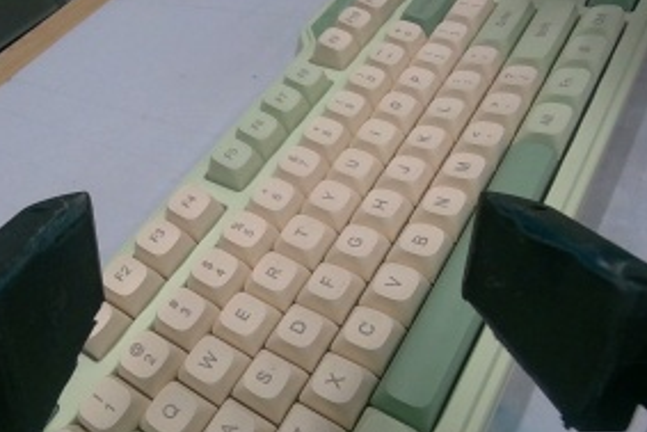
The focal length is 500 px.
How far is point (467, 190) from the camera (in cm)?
17.9
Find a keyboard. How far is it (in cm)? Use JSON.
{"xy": [286, 385], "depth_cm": 14.7}
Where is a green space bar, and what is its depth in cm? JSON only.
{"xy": [414, 385], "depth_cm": 14.0}
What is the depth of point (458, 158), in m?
0.19
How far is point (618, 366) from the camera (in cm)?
7.0
